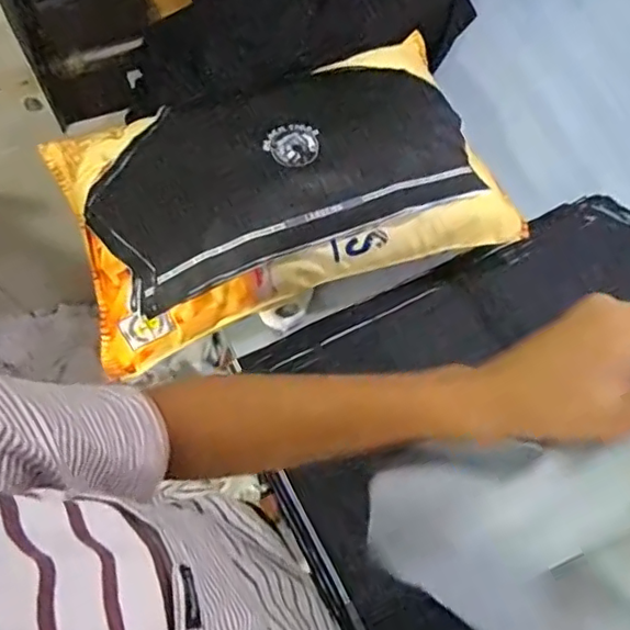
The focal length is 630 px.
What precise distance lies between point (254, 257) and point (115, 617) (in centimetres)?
47.6

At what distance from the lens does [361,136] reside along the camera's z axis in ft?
2.35

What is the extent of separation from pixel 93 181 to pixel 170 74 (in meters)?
0.26

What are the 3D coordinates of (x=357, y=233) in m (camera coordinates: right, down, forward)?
(0.047, -0.090, 0.693)

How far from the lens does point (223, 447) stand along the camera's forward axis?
38.0cm

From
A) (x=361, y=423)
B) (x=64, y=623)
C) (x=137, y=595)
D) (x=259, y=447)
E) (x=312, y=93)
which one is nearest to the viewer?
(x=64, y=623)

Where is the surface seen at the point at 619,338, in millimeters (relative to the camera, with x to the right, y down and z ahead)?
(140, 11, 289)

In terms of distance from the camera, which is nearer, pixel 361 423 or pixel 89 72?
pixel 361 423

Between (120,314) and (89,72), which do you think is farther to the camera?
(89,72)

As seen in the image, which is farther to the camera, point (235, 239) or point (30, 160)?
point (30, 160)

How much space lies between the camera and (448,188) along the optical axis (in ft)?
2.33

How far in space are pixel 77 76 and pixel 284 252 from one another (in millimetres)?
523

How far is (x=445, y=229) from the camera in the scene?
0.73 metres

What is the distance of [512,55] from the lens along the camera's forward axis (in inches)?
38.69

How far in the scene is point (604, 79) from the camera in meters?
0.99

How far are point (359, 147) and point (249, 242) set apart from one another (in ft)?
0.56

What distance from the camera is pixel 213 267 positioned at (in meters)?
0.67

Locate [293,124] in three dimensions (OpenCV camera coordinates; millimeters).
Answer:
(-24, -216, 714)

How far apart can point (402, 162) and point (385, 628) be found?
1.609 feet

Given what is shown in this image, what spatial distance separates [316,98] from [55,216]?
2.374 feet

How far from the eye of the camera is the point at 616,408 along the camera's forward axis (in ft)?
0.96

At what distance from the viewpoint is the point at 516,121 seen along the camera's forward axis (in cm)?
100.4

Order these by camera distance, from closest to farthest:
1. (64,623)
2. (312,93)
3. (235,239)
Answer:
1. (64,623)
2. (235,239)
3. (312,93)
